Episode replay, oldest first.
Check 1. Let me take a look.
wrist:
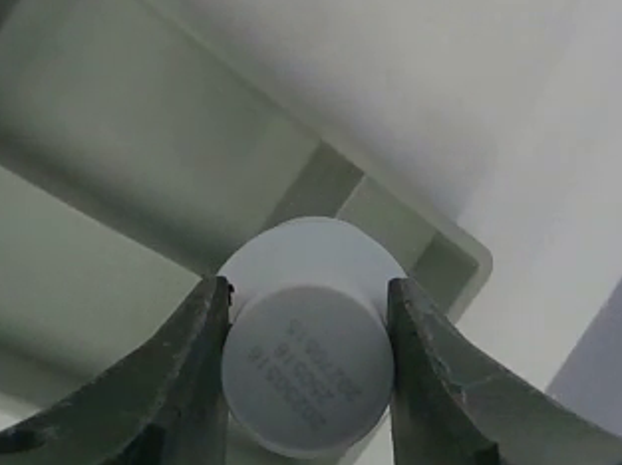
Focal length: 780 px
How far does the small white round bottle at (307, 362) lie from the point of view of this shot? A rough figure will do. 130 millimeters
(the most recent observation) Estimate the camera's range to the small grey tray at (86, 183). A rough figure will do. 278 millimeters
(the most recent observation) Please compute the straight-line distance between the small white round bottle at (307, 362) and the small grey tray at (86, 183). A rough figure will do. 173 millimeters
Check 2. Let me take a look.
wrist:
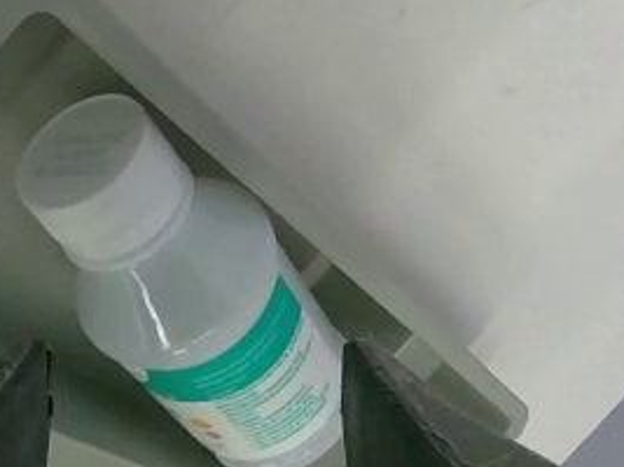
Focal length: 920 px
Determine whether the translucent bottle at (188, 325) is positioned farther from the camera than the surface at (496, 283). Nope
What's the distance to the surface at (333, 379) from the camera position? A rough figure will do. 214 millimeters
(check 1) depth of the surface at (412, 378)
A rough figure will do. 114 millimeters
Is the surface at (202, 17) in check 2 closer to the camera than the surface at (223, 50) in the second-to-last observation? Yep
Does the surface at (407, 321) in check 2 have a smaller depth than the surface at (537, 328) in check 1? Yep
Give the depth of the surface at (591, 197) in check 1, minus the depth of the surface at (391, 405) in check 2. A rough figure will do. 295 millimeters
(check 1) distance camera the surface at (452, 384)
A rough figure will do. 93 millimeters
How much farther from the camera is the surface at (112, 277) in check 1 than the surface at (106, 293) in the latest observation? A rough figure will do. 120 millimeters
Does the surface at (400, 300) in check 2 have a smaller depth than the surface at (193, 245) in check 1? Yep
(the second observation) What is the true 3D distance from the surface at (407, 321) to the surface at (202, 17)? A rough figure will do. 94 millimeters
